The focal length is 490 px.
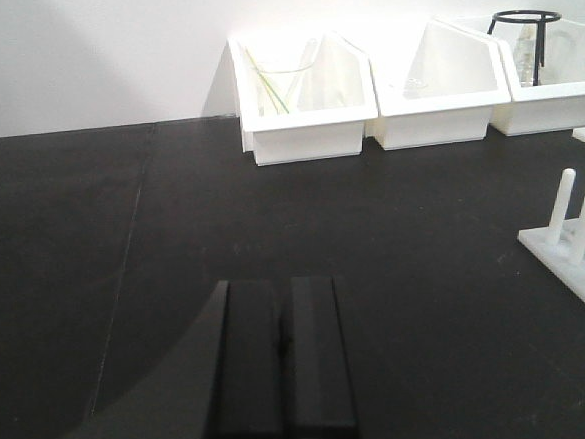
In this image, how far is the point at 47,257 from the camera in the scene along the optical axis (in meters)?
0.454

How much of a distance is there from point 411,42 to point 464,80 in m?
0.143

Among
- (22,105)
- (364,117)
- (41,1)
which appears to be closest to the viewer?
(364,117)

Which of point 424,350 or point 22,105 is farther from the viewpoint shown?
point 22,105

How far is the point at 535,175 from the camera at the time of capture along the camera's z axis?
54.4 centimetres

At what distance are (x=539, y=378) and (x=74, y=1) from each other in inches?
27.31

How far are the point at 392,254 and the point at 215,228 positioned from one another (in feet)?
0.561

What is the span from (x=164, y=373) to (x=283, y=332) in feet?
0.087

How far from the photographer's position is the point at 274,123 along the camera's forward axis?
0.553 m

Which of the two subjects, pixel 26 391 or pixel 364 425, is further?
pixel 26 391

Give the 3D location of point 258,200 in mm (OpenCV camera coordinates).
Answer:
(-37, -20, 528)

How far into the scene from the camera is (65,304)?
0.396 meters

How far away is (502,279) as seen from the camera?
398mm

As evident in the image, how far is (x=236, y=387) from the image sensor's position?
0.083 meters

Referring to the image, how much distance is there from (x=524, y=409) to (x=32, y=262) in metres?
0.405

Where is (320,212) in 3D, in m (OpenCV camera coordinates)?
(0.028, -0.007, 0.501)

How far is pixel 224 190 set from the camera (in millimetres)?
551

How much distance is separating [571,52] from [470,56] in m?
0.161

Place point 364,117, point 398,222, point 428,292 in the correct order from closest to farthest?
1. point 428,292
2. point 398,222
3. point 364,117

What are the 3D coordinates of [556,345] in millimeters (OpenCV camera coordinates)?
(174, 83, 338)

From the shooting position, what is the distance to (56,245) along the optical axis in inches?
18.54

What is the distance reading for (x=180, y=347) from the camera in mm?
90

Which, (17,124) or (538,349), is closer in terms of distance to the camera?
(538,349)
